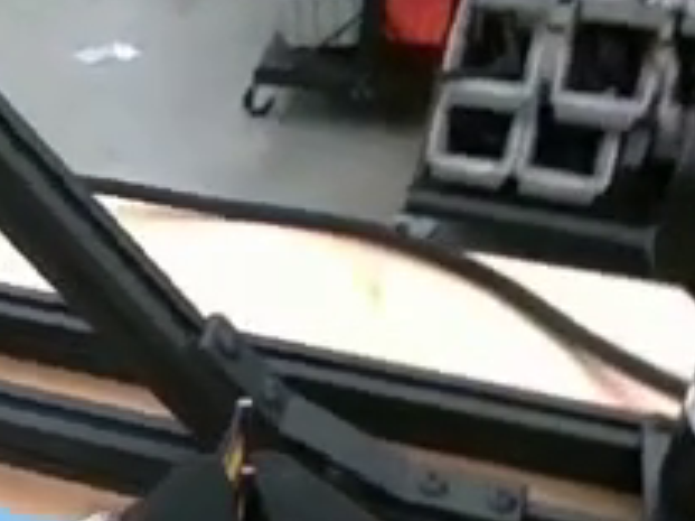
Query: Tell me how far into the scene pixel (176, 156) sits, measured from the camera.
A. 1.41 m
B. 0.90 m
C. 2.21 m
D. 3.46 m
Result: C. 2.21 m
Query: Estimate depth: pixel (105, 243).
A. 0.49 m
B. 0.30 m
C. 1.32 m
D. 0.81 m
Result: B. 0.30 m
Query: Measure how much further back pixel (374, 210) is relative to pixel (569, 445).
A. 1.72 m
B. 0.81 m
Result: A. 1.72 m
Query: Could you check which is nearer to the camera, pixel (273, 213) or pixel (639, 85)?
A. pixel (639, 85)
B. pixel (273, 213)
Result: B. pixel (273, 213)
Query: Pixel (649, 139) is how far from the camera?
A. 1.88 m
B. 1.16 m
C. 0.72 m
Result: A. 1.88 m
Query: Distance of pixel (374, 210) relative to pixel (569, 445)?
A. 1.73 m
B. 0.36 m
C. 0.79 m
Result: A. 1.73 m
Query: how far pixel (176, 156) from pixel (649, 139)
A. 0.88 m
B. 0.41 m
Result: A. 0.88 m
